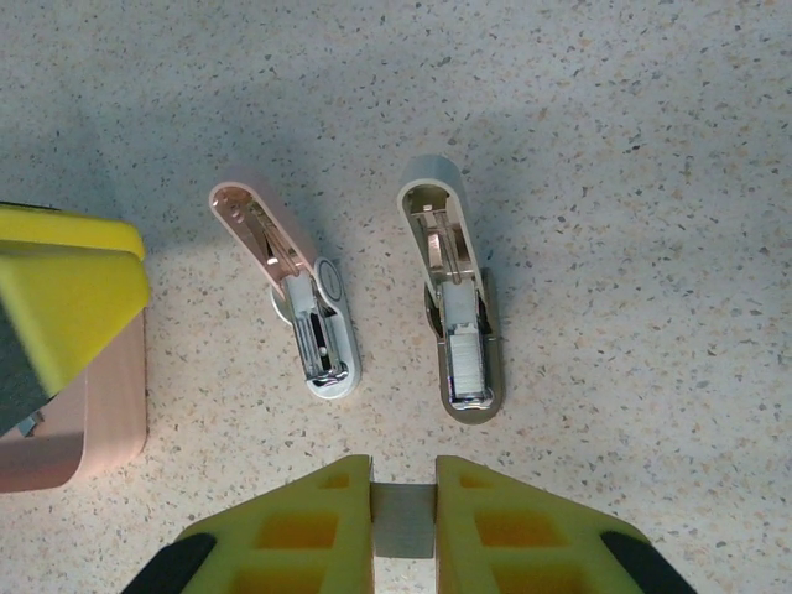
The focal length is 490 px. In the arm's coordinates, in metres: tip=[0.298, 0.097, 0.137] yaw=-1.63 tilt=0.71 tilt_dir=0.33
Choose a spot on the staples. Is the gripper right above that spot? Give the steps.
Staples: pixel (404, 521)
Going straight down, the gripper lands at: (405, 481)
Error right in the image ≈ 0.000 m
Error up in the image ≈ -0.007 m
Image right, in the arm's axes = (cos(yaw), sin(yaw)) = (cos(-1.63), sin(-1.63)) = (-0.059, -0.998)
Image up, in the arm's axes = (-sin(yaw), cos(yaw)) = (0.998, -0.059)
Move = error right * image right + error up * image up = 0.000 * (-0.059, -0.998) + (-0.007) * (0.998, -0.059) = (-0.007, 0.000) m
New position = tip + move = (0.298, 0.097) + (-0.007, 0.000) = (0.291, 0.097) m
Length of the move = sqrt((-0.007)^2 + 0.000^2) = 0.007 m
Lined up (within 0.02 m)? 0.007 < 0.02, so yes
